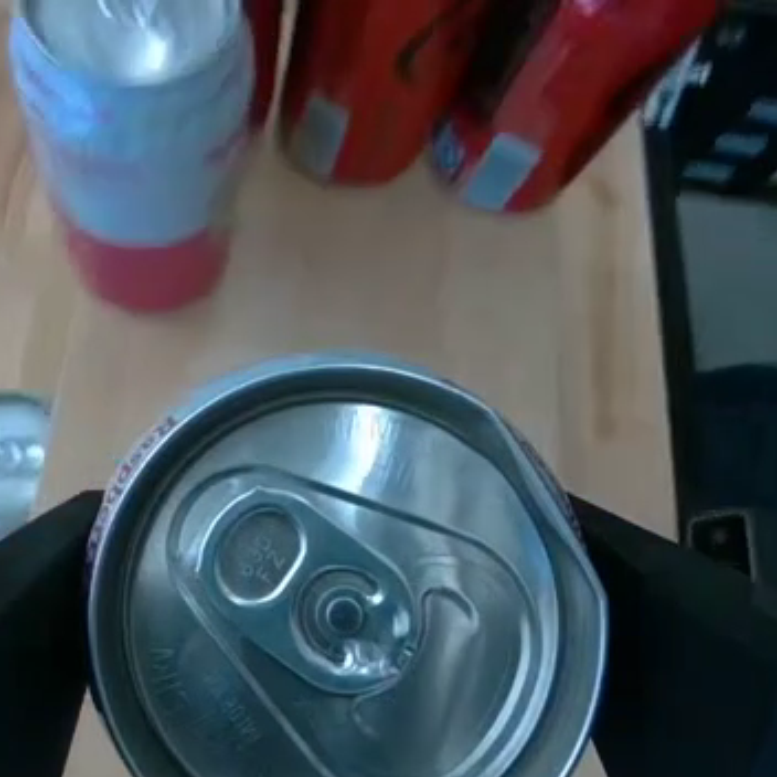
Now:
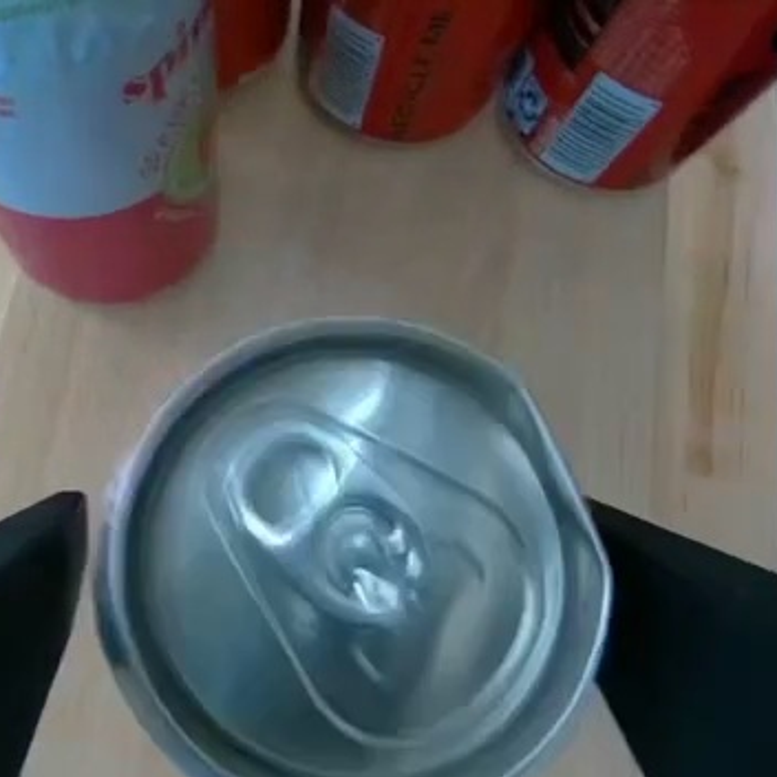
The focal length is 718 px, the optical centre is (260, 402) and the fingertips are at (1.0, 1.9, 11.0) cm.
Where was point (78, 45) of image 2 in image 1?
[184, 132]
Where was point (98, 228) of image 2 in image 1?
[159, 253]
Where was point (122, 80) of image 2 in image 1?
[205, 150]
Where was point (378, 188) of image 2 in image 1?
[342, 223]
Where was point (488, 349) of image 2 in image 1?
[443, 367]
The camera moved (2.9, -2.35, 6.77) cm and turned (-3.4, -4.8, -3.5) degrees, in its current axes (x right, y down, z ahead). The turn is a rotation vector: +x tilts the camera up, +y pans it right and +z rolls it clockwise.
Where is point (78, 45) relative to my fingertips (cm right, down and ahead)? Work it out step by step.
In image 1: (184, 132)
Lens distortion: small
Without the rotation = (184, 132) rotated by (3.4, 4.8, 3.5) degrees = (262, 81)
Disparity in x = 262 − 78 = 184 px
Pixels from centre = 262 − 260 = 2 px
Depth = (focal length × move right − pixels from centre × move ahead) ÷ disparity = (718 × 2.9 − 2 × 6.77) ÷ 184 = (2082.2 − 13.54) ÷ 184 = 2068.66 ÷ 184 = 11.2 cm
Right of the camera = (x − centre x) × depth ÷ focal length = (78 − 260) × 11.2 ÷ 718 = -2.8 cm
Down from the camera = (y − centre y) × depth ÷ focal length = (45 − 402) × 11.2 ÷ 718 = -5.6 cm
From the fingertips = (right, down, depth) − fingertips = (-2.8, -5.6, 11.2) − (1.0, 1.9, 11.0) = (-3.8, -7.5, 0.2) cm
Between the fingers? no
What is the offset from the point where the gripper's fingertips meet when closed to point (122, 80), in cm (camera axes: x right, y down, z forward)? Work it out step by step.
In image 1: (205, 150)
Lens distortion: small
Without the rotation = (205, 150) rotated by (3.4, 4.8, 3.5) degrees = (282, 101)
Disparity in x = 282 − 122 = 160 px
Pixels from centre = 282 − 260 = 22 px
Depth = (focal length × move right − pixels from centre × move ahead) ÷ disparity = (718 × 2.9 − 22 × 6.77) ÷ 160 = (2082.2 − 148.94) ÷ 160 = 1933.26 ÷ 160 = 12.1 cm
Right of the camera = (x − centre x) × depth ÷ focal length = (122 − 260) × 12.1 ÷ 718 = -2.3 cm
Down from the camera = (y − centre y) × depth ÷ focal length = (80 − 402) × 12.1 ÷ 718 = -5.4 cm
From the fingertips = (right, down, depth) − fingertips = (-2.3, -5.4, 12.1) − (1.0, 1.9, 11.0) = (-3.3, -7.3, 1.1) cm
Between the fingers? no
